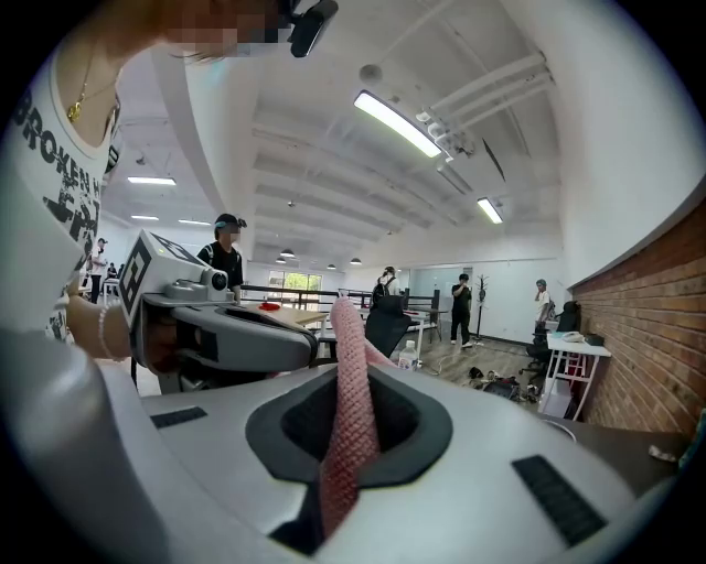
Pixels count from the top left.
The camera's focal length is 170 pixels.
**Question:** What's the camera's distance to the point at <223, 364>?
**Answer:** The camera is 8.4 centimetres from the point at <223, 364>.

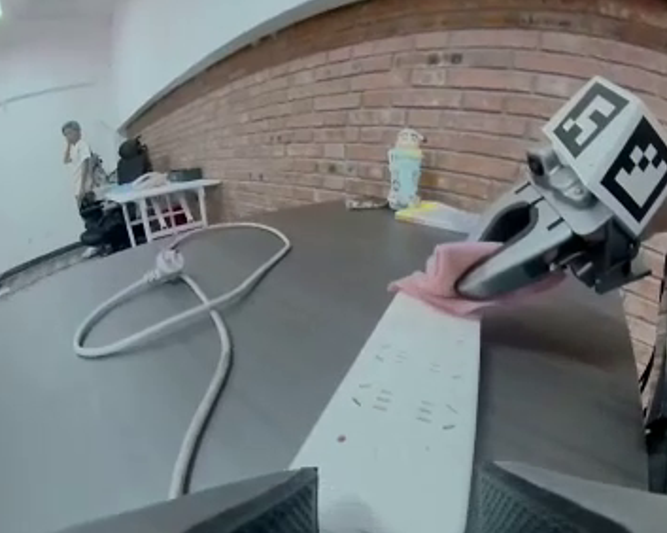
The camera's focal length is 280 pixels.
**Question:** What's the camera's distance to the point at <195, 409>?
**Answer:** The camera is 18.5 centimetres from the point at <195, 409>.

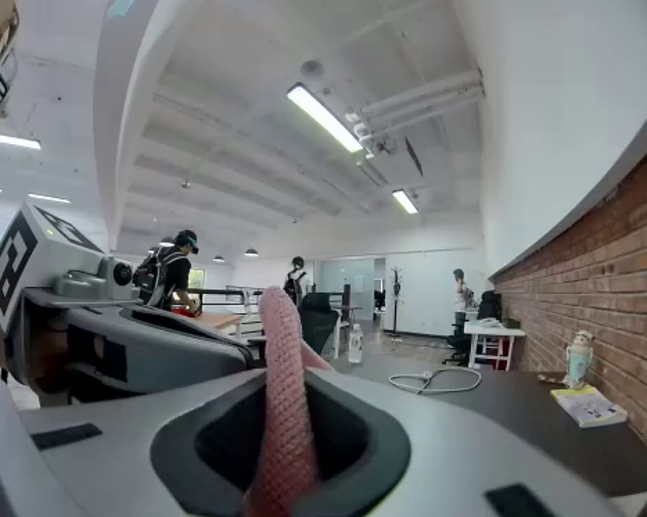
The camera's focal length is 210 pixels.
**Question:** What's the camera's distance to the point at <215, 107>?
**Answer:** The camera is 208.2 centimetres from the point at <215, 107>.

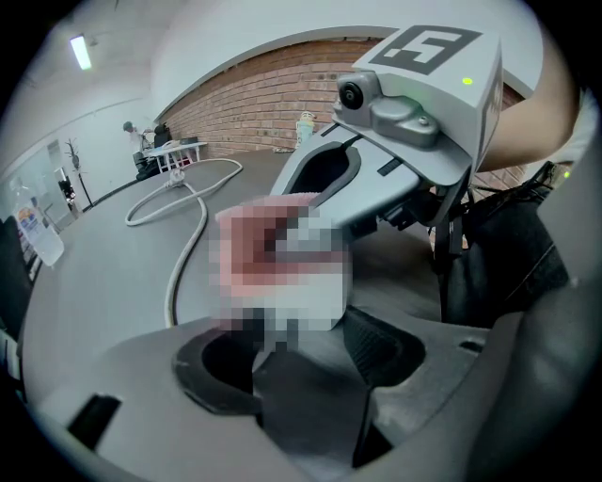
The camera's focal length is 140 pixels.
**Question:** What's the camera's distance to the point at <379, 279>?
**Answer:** The camera is 14.3 centimetres from the point at <379, 279>.

